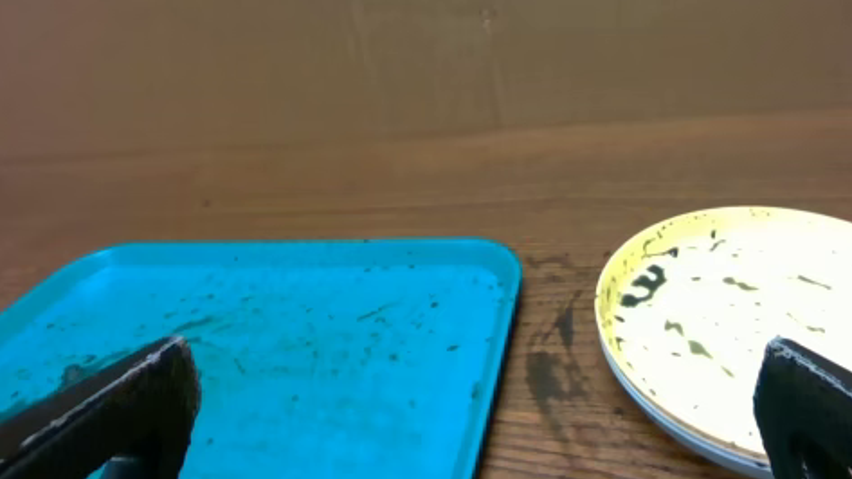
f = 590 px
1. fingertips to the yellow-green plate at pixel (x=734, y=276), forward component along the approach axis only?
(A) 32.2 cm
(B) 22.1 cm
B
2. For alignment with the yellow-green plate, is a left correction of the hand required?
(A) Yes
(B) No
B
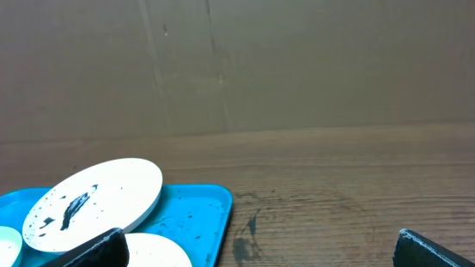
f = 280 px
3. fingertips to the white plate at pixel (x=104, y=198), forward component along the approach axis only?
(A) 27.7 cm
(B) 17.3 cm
A
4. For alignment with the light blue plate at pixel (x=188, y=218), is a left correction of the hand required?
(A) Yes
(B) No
A
